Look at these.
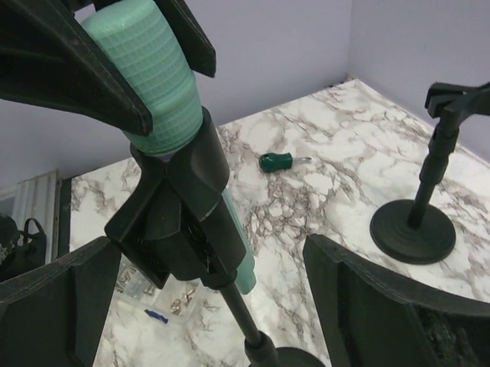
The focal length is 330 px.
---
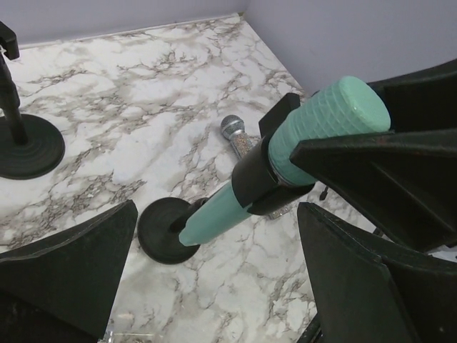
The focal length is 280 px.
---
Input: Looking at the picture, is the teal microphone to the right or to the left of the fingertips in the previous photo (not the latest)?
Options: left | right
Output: left
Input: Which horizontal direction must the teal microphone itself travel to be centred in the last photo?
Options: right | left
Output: left
